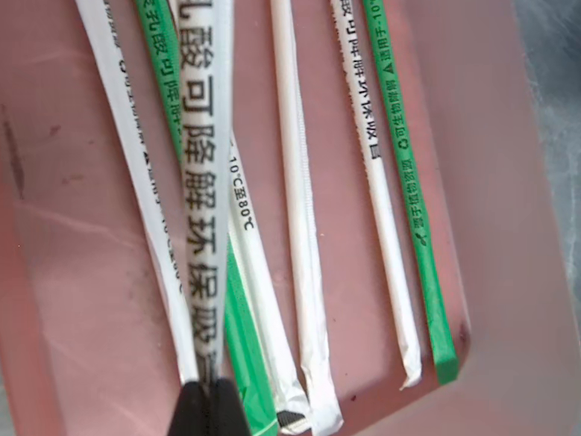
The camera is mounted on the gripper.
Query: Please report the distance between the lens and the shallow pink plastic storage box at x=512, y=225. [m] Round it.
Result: 0.21 m.
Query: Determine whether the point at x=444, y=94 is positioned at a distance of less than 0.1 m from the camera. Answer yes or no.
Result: No.
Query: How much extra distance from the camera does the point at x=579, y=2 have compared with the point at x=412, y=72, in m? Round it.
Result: 0.05 m.
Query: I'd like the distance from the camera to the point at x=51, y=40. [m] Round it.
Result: 0.14 m.
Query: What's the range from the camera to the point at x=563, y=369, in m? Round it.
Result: 0.21 m.
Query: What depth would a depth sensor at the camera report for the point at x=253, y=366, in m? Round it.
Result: 0.18 m.
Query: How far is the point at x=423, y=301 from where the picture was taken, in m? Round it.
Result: 0.23 m.
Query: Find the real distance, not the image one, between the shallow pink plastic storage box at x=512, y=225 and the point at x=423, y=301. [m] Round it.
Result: 0.04 m.
